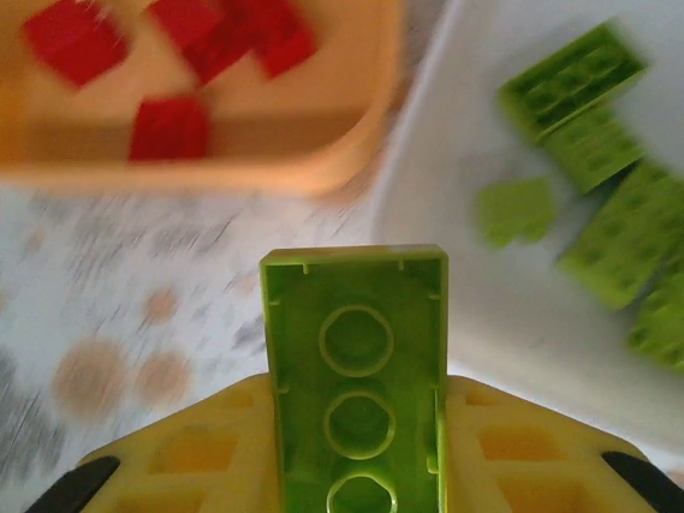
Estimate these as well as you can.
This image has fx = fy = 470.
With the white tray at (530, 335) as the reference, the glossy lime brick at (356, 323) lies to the left in the picture.
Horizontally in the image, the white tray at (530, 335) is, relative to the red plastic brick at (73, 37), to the right.
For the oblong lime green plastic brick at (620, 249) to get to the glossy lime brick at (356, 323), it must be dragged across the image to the left.
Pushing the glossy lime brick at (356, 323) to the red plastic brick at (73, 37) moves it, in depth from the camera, farther
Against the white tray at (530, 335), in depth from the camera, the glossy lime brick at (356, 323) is closer.
